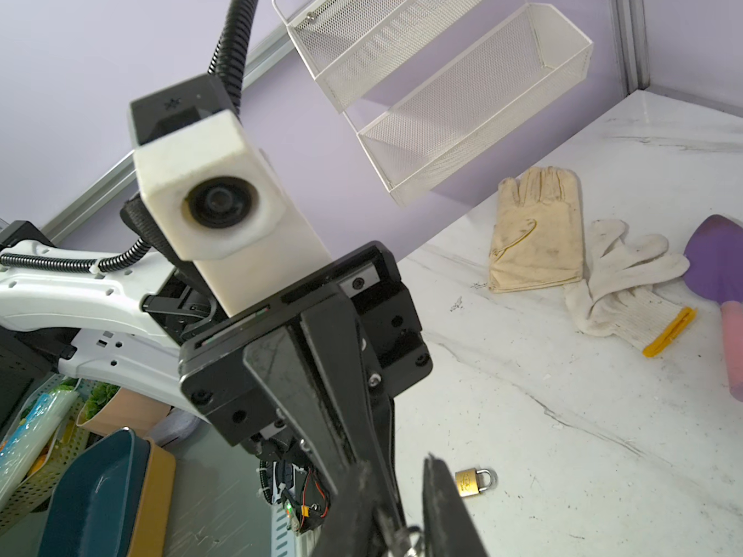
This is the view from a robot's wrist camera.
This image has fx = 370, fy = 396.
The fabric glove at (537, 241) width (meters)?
0.131 m
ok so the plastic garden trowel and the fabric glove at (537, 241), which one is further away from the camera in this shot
the fabric glove
